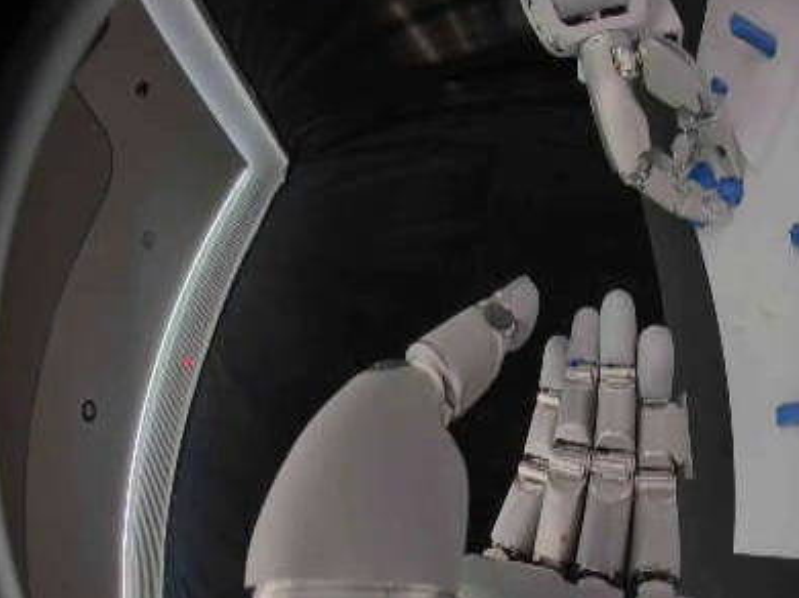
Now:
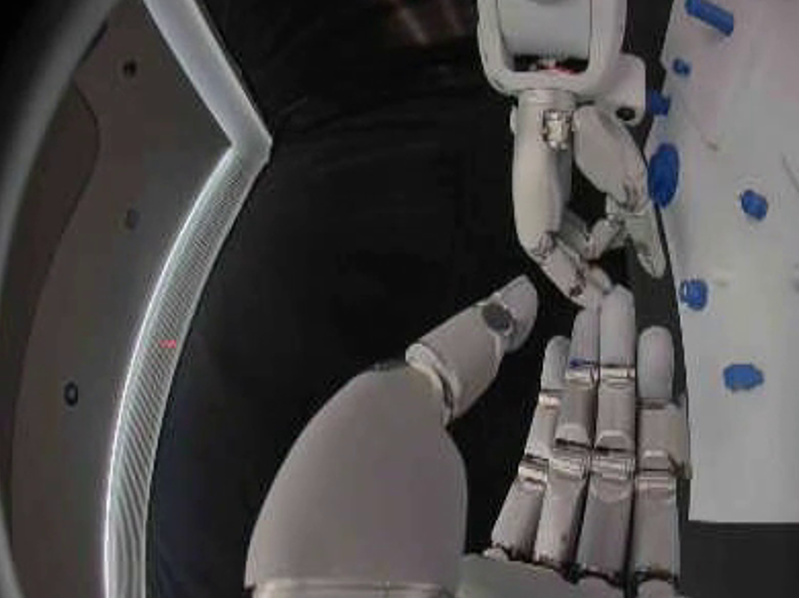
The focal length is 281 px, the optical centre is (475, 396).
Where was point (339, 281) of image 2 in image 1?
[359, 301]
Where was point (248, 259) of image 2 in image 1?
[267, 279]
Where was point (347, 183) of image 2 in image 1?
[364, 202]
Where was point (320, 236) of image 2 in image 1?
[339, 256]
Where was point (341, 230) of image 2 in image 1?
[359, 249]
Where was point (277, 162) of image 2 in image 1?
[293, 182]
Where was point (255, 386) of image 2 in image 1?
[275, 407]
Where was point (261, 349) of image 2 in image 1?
[281, 370]
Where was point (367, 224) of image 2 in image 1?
[386, 243]
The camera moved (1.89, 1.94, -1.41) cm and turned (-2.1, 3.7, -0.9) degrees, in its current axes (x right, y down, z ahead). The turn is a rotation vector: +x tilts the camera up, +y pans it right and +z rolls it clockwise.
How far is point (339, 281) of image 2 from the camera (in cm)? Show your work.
Match in image 1: (359, 301)
Lens distortion: too large to triangulate
Depth ≈ 90.1 cm
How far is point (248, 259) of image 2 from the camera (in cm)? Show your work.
Match in image 1: (267, 279)
Lens distortion: too large to triangulate
Depth ≈ 102.7 cm
